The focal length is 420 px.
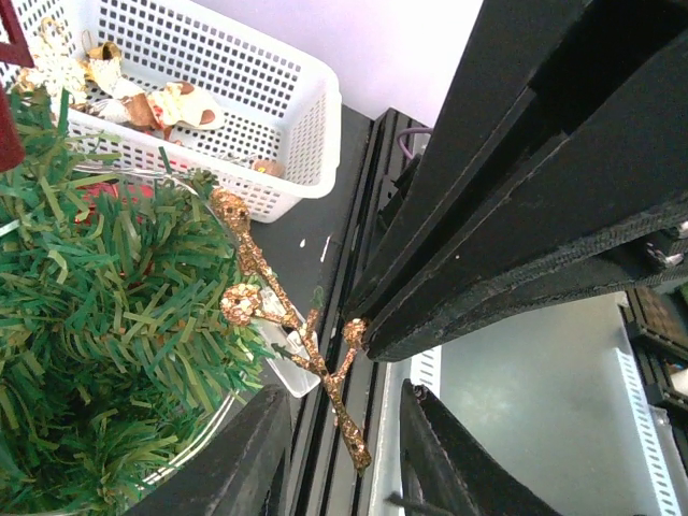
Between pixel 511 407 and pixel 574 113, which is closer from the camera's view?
pixel 574 113

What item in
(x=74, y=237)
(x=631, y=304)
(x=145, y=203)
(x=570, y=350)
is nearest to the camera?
(x=74, y=237)

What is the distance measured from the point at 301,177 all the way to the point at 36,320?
0.38 m

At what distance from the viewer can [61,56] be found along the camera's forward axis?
17.43 inches

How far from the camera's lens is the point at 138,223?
141 mm

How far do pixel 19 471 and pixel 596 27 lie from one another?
167 mm

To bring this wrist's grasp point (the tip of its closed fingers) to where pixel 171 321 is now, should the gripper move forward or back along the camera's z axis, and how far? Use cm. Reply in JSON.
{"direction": "forward", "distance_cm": 3.4}

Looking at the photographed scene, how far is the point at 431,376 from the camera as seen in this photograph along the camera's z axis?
1.601 feet

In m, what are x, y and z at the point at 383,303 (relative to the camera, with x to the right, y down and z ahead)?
(0.008, 0.010, 0.094)

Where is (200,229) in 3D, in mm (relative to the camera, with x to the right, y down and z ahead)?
(-50, -11, 146)

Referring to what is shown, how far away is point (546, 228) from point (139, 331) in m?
0.12

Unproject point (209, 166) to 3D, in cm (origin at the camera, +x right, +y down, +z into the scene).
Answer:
(-11.8, -8.2, 36.4)

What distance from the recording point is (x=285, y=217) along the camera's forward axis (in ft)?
1.75

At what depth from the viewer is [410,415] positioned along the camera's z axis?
8.1 cm

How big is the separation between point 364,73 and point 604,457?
70.1cm

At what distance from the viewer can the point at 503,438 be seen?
483 millimetres

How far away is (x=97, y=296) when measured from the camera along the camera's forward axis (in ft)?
0.41

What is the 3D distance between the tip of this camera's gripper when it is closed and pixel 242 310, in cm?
3.3

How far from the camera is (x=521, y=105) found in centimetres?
6.8

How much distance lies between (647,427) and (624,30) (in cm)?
72.3

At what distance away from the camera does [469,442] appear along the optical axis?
69mm

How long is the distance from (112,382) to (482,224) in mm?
171

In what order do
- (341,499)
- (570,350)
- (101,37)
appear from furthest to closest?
(570,350)
(101,37)
(341,499)

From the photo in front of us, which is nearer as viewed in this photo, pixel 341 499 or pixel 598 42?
pixel 598 42

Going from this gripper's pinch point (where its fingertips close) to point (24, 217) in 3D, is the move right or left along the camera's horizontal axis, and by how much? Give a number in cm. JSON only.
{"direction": "left", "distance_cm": 7.9}

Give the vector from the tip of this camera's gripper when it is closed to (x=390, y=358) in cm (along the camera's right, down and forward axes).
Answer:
(1.0, -1.0, 0.2)
